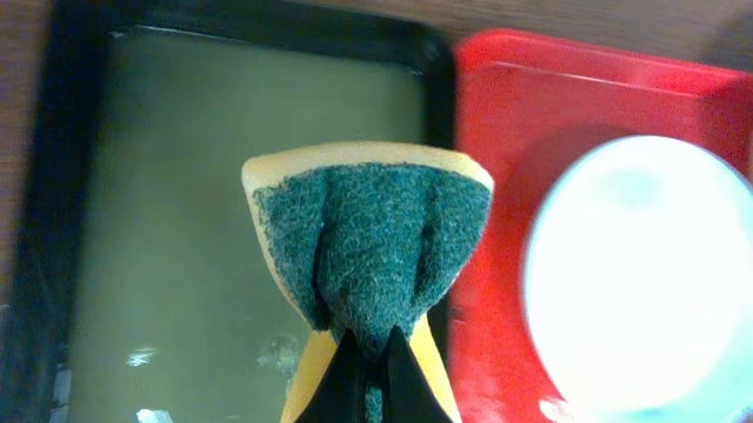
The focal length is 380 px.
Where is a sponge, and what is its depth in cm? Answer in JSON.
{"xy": [370, 209], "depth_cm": 8.5}
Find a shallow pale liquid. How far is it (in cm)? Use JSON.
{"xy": [190, 336], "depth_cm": 19.7}
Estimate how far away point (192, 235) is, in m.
0.20
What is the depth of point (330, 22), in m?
0.20
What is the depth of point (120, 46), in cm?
20.0
